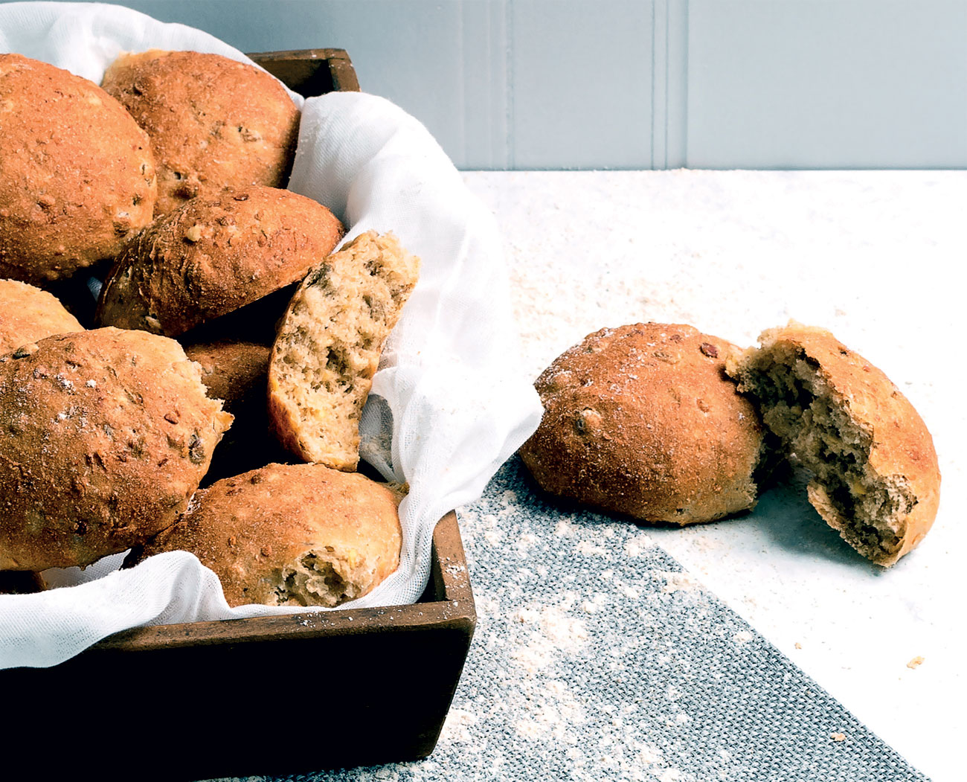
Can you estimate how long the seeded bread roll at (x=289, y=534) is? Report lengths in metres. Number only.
0.095
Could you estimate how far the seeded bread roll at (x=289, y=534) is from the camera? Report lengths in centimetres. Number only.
58.6
